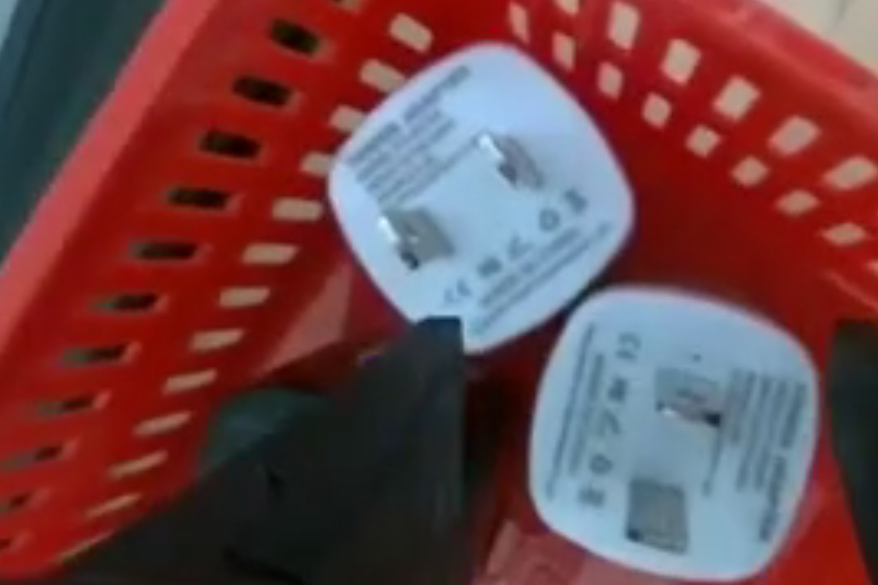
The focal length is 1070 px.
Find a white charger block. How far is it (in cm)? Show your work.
Pixel: (679, 392)
Edge pixels: (536, 399), (811, 468)
Span in pixels = sqrt((811 - 536)**2 + (468 - 399)**2) = 284 px
Actual span ~ 2.9 cm
Distance = focal length * actual span / span in pixels = 1070 * 2.9 / 284 = 10.9 cm
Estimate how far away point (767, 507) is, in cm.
10.8
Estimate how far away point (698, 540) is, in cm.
10.9
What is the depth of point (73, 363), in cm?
11.0
